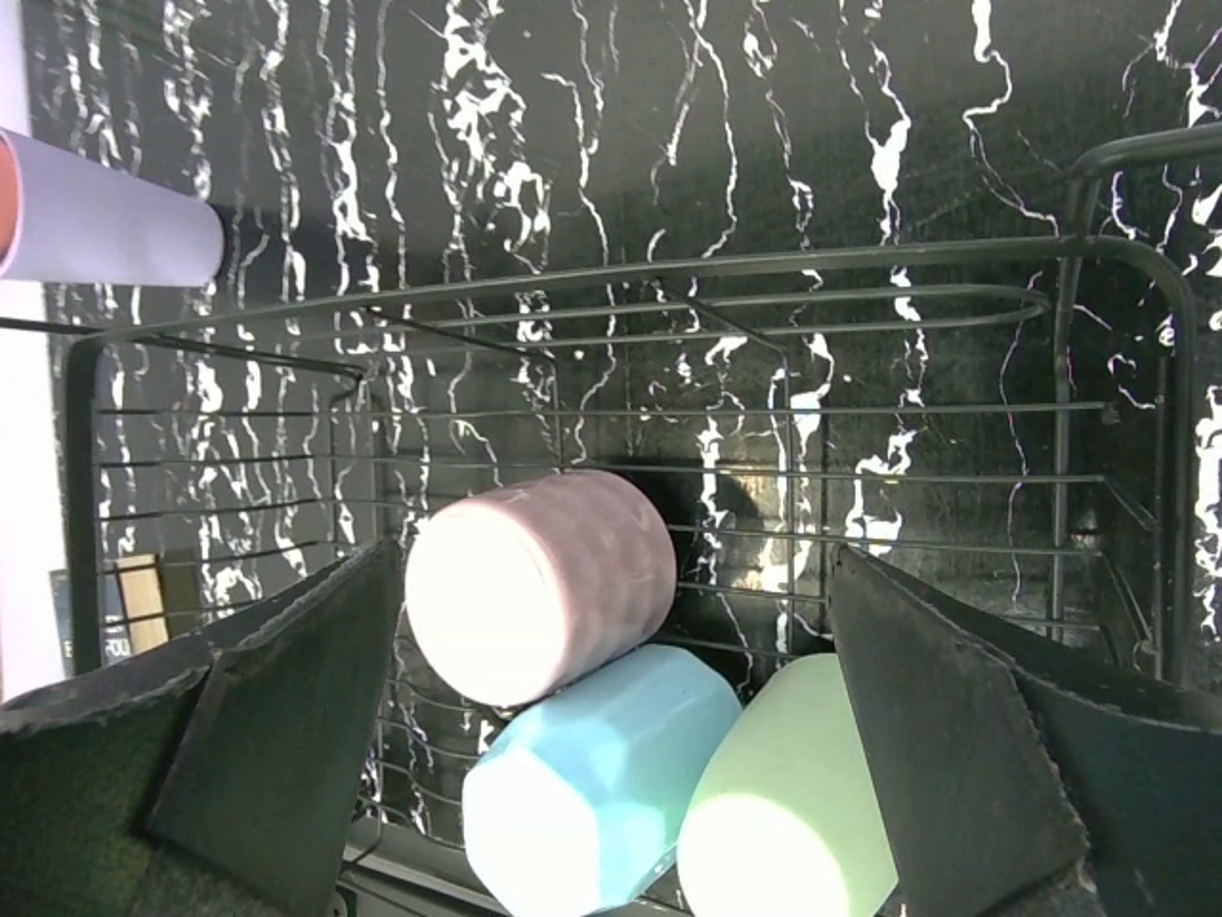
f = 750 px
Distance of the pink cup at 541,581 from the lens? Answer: 271 millimeters
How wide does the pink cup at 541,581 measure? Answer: 77 millimeters
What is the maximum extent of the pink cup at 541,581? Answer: 116 millimeters
